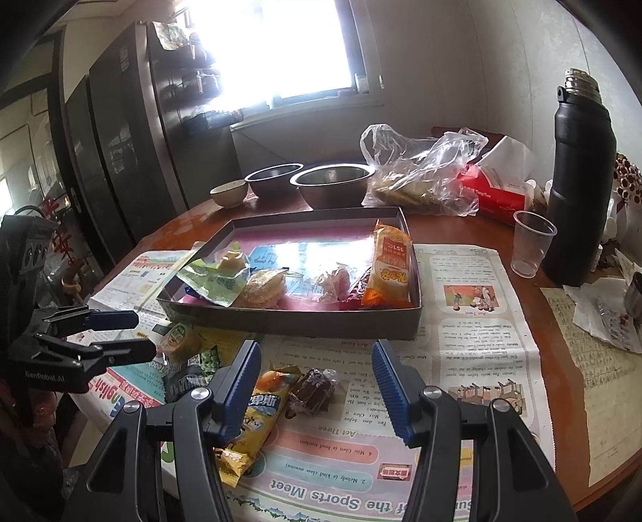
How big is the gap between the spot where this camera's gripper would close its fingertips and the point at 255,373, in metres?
0.038

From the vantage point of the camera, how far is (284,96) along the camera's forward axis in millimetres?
1182

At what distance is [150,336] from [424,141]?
539 mm

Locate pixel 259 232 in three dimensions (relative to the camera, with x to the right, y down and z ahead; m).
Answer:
(-0.104, -0.086, 0.423)

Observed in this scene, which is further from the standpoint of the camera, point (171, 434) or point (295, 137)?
point (295, 137)

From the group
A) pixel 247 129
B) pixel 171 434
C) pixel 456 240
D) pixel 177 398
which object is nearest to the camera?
pixel 171 434

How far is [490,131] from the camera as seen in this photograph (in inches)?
36.51

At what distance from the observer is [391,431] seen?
151 mm

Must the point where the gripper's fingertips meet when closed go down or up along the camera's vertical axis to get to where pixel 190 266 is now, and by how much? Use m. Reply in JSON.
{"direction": "up", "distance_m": 0.053}

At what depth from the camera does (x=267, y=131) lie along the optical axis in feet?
4.090

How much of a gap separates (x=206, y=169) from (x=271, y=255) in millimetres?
1047

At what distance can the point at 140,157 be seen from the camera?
787mm

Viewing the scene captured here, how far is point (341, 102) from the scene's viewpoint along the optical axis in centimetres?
108.7

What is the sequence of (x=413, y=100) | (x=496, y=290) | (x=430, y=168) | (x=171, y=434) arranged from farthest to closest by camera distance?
(x=413, y=100) → (x=430, y=168) → (x=496, y=290) → (x=171, y=434)

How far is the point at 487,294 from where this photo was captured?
0.235 m

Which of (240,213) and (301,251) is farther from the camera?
(240,213)

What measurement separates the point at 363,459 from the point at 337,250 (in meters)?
0.261

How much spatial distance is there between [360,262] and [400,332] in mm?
121

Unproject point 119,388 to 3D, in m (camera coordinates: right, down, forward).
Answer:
(-0.236, 0.127, 0.199)

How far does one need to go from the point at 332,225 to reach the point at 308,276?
0.132m

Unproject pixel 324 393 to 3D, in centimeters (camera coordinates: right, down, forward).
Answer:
(0.5, 8.3, 16.9)

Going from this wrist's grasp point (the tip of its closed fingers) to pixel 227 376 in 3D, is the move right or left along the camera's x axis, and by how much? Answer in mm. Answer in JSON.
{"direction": "left", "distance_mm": 37}

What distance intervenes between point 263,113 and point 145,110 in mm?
725

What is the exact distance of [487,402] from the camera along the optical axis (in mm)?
146

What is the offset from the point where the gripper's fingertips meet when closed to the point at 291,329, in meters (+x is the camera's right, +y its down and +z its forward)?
(-0.027, 0.010, 0.103)

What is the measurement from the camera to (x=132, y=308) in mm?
322

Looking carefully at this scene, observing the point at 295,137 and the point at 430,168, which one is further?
the point at 295,137
